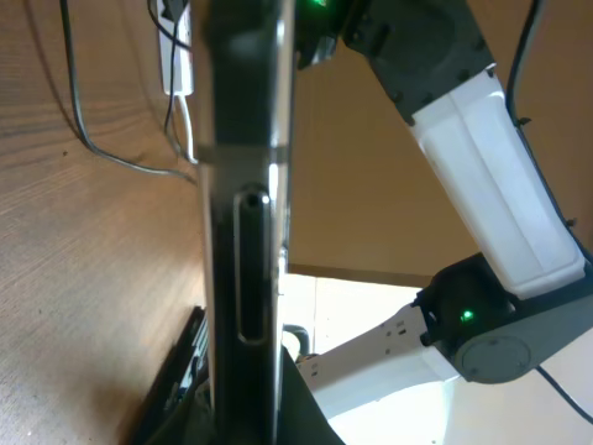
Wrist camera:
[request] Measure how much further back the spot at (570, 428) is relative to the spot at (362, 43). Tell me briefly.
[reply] Around 2634 millimetres, I think.
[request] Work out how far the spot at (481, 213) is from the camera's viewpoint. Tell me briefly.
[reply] 302 millimetres, roughly.
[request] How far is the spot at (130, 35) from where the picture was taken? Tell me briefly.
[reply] Looks like 377 millimetres.
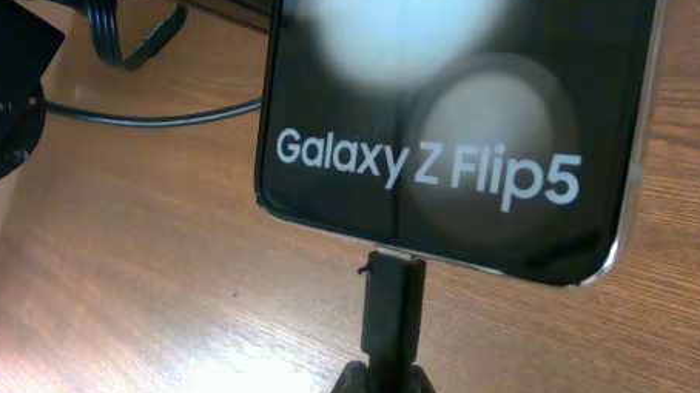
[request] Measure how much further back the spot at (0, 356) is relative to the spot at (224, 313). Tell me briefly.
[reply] Around 225 millimetres, I think.
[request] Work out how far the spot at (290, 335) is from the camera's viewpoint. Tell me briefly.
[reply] 376 millimetres, roughly.
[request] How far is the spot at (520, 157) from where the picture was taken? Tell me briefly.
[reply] Looks like 73 millimetres.
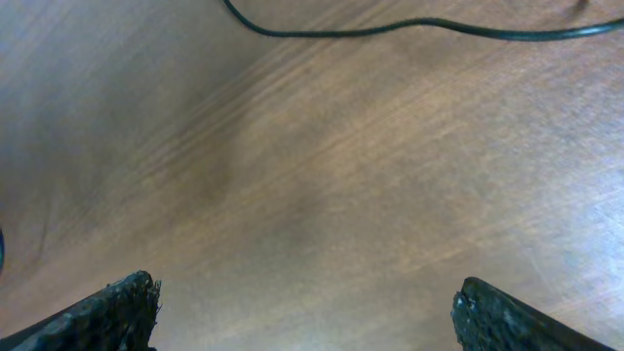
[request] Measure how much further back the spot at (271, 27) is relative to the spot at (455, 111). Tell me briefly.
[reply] Around 64 millimetres, I think.
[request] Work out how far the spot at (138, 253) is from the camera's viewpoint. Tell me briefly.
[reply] 333 millimetres, roughly.
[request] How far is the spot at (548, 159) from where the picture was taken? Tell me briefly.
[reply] Looks like 194 millimetres.
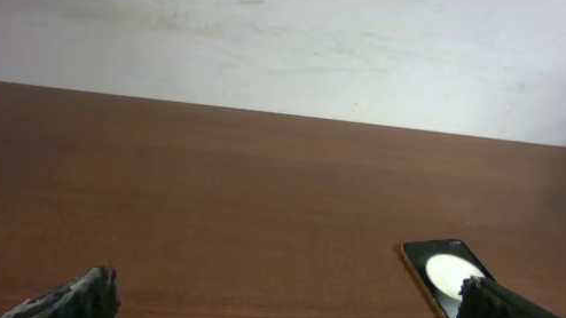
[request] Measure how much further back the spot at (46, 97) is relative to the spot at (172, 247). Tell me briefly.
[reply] Around 238 millimetres, I think.
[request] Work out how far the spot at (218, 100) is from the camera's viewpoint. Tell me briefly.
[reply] 622 millimetres, roughly.
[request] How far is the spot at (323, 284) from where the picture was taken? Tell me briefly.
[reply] Looks like 319 millimetres.
